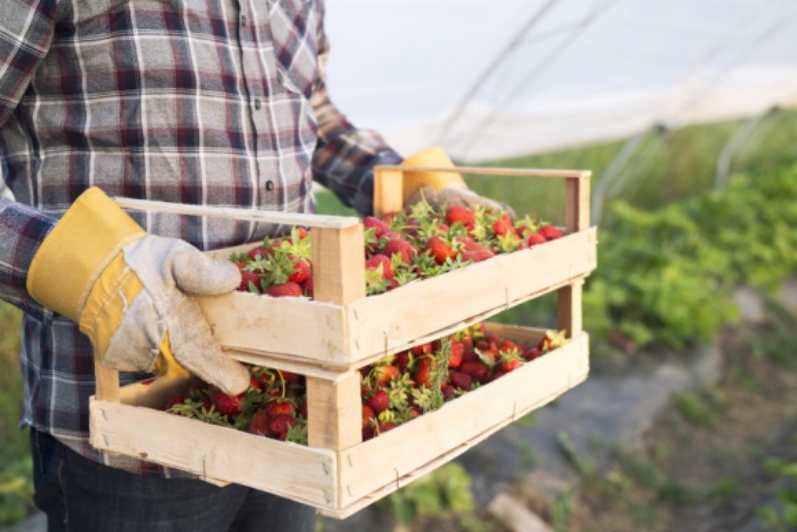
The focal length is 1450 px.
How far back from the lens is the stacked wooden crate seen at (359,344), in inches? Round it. 51 inches.
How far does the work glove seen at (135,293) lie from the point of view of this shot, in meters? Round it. 1.29 meters.
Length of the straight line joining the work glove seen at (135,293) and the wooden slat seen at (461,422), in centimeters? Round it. 37 centimeters.
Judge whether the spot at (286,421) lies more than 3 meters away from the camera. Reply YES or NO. NO.
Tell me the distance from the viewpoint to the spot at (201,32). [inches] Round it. 59 inches.
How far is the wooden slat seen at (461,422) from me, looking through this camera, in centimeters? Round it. 146 centimeters.
